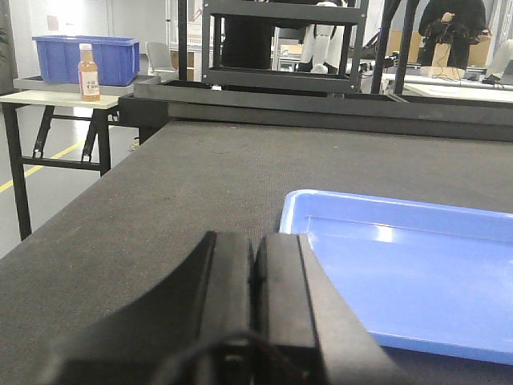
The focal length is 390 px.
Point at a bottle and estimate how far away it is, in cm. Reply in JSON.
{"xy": [89, 72], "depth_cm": 145.0}
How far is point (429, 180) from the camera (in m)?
0.69
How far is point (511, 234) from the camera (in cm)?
48.6
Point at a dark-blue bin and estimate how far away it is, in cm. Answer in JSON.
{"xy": [112, 59], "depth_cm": 155.2}
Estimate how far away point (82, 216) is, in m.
0.50
